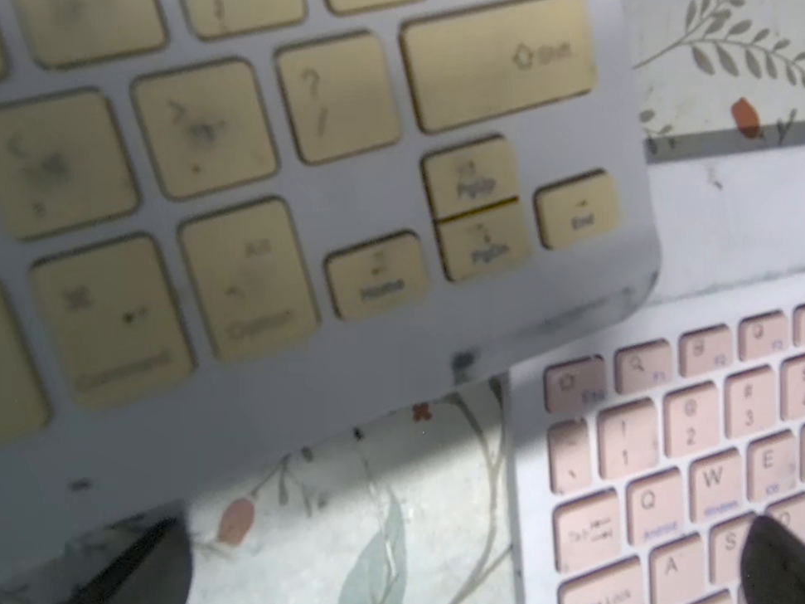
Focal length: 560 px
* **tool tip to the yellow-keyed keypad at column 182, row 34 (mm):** 85
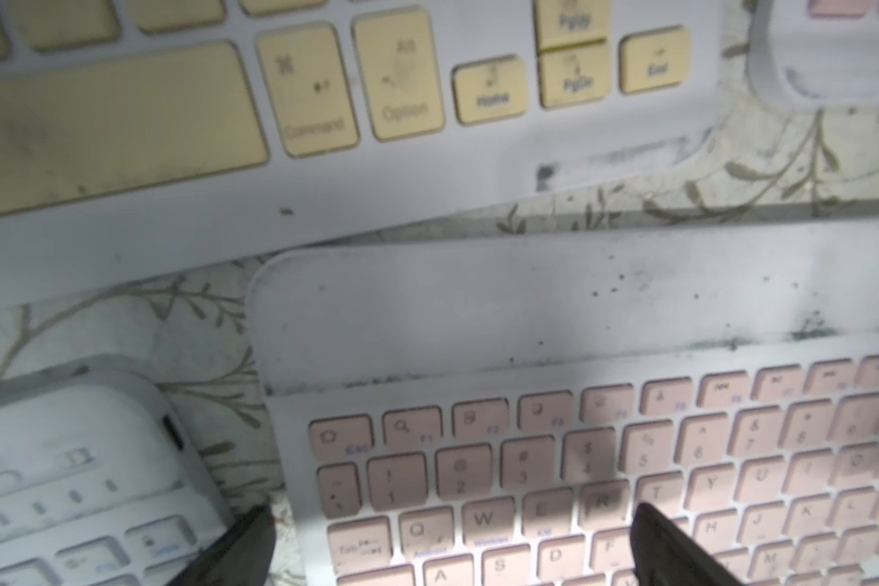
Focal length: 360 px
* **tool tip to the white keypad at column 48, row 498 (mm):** 96
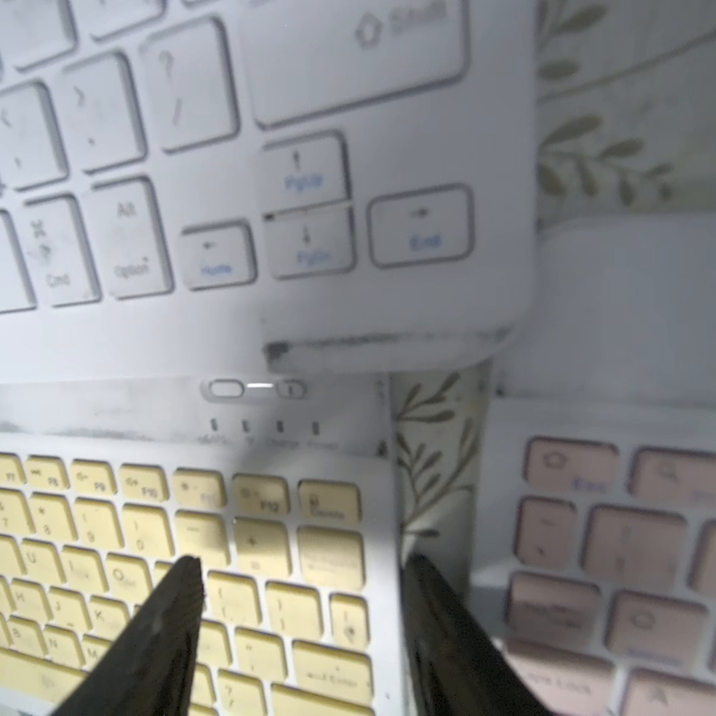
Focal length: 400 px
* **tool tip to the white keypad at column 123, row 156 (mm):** 93
